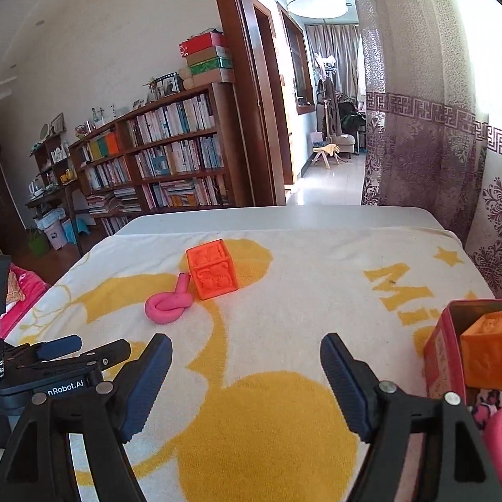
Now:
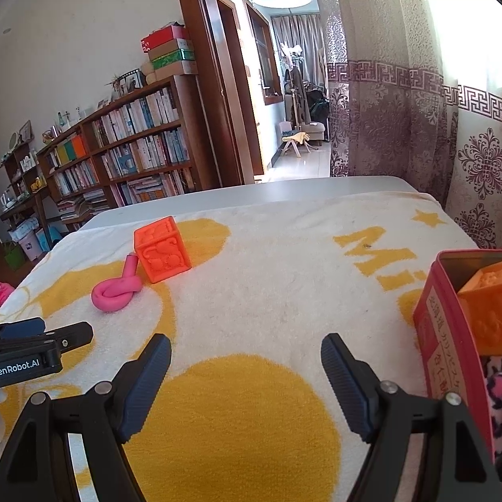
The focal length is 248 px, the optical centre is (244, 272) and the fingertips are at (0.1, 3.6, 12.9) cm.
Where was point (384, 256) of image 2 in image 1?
[406, 293]
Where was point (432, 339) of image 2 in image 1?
[435, 371]
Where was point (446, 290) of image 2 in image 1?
[450, 334]
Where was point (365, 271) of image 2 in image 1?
[389, 306]
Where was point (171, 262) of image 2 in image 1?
[221, 282]
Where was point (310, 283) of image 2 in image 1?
[343, 313]
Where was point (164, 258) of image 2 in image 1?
[215, 279]
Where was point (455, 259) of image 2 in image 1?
[462, 306]
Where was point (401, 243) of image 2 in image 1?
[422, 281]
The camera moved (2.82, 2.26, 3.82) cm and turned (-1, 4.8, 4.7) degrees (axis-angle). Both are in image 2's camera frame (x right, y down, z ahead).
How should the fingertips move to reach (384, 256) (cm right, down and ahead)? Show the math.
In image 1: (406, 293)
Lens distortion: too large to triangulate
Depth ≈ 23.3 cm
Right of the camera ≈ 14.8 cm
Down from the camera ≈ -1.6 cm
Offset = (right, down, depth) − fingertips = (14.8, -1.6, 23.3) − (0.1, 3.6, 12.9) = (14.7, -5.2, 10.4) cm
Between the fingers? no
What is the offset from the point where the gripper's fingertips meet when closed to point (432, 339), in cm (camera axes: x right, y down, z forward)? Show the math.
In image 1: (435, 371)
Lens distortion: too large to triangulate
Depth ≈ 12.3 cm
Right of the camera ≈ 12.3 cm
Down from the camera ≈ 4.4 cm
Offset = (right, down, depth) − fingertips = (12.3, 4.4, 12.3) − (0.1, 3.6, 12.9) = (12.2, 0.8, -0.6) cm
Between the fingers? no
